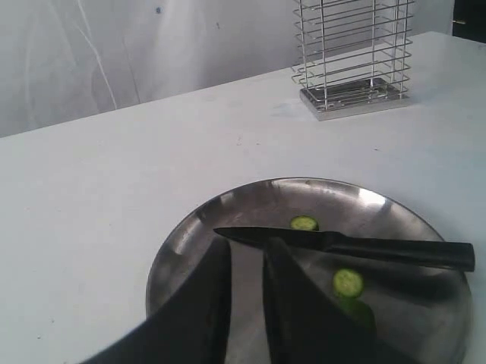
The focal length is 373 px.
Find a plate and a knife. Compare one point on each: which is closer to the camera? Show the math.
Plate: pixel (251, 186), depth ≈ 42.1 cm
Knife: pixel (364, 248), depth ≈ 31.0 cm
Compare the depths: 31.0 < 42.1
Answer: knife
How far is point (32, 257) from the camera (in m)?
0.374
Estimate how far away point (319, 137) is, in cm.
54.0
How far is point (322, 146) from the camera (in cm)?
51.5
